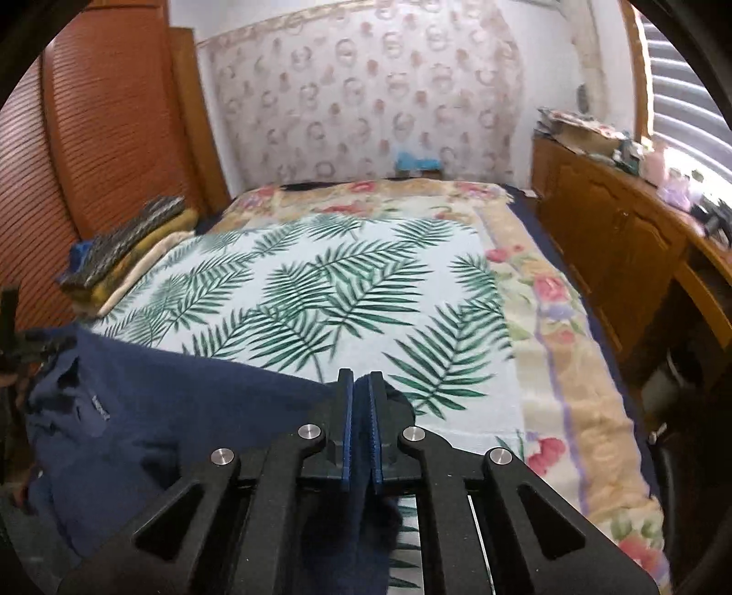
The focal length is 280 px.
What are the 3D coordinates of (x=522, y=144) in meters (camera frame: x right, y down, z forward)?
(1.198, -1.152, 1.550)

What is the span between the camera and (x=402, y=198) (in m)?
1.180

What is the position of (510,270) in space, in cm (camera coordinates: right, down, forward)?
(42.0, -9.0, 69.0)

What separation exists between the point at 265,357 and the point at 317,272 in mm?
119

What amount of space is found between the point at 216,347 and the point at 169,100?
1434mm

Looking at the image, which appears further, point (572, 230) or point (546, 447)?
point (572, 230)

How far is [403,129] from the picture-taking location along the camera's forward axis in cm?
169.3

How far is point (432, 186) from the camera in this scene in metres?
1.234

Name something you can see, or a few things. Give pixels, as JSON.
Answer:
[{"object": "shirt", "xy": [151, 412]}, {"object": "wooden cabinet", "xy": [617, 238]}]

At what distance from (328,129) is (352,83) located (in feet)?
1.291

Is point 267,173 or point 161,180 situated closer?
point 161,180

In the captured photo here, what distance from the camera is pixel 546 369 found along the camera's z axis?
0.436 meters

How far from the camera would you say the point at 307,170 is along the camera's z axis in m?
1.990

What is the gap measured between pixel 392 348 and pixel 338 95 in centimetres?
204.1

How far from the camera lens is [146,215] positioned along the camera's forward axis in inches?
16.42

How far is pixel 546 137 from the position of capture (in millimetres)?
1315

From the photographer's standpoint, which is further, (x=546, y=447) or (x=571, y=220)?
(x=571, y=220)

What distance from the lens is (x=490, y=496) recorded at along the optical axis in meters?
0.053
